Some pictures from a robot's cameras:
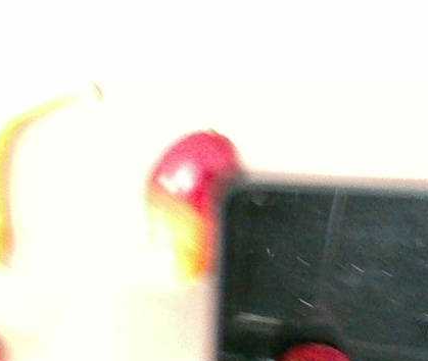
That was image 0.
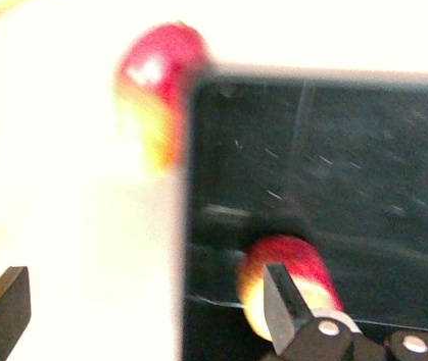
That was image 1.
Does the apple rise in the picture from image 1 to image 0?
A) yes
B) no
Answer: B
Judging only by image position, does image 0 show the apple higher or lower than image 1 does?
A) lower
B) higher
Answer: A
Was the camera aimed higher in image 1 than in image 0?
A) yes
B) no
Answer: B
